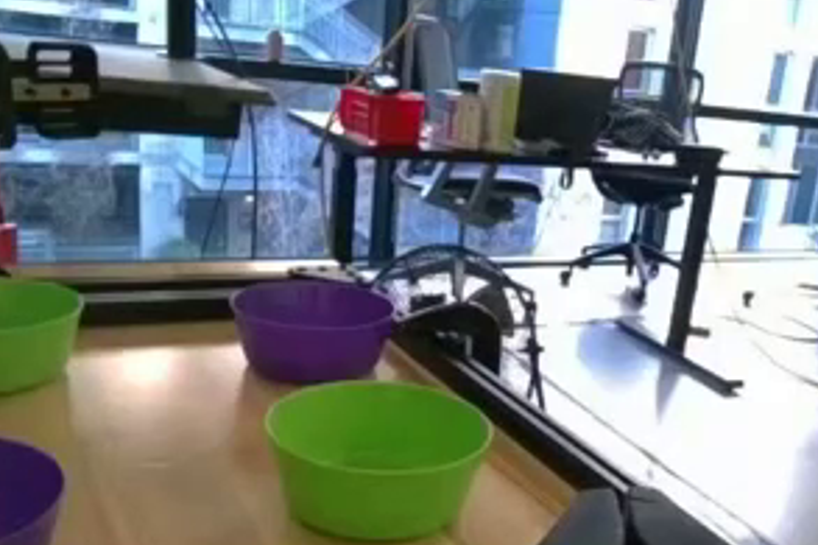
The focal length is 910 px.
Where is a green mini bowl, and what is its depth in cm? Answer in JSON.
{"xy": [378, 442], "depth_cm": 52.6}
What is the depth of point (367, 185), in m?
3.142
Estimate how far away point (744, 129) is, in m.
4.880
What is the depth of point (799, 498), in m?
2.570
